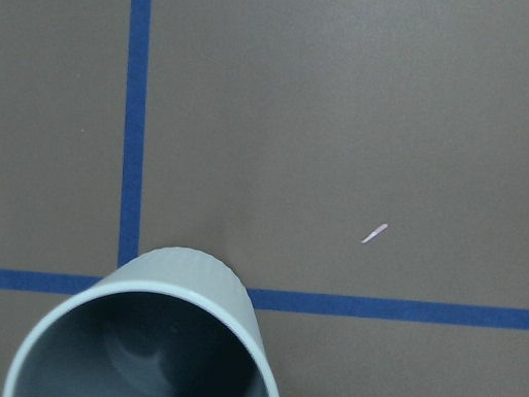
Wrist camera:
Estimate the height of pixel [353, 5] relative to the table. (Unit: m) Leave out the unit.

0.000

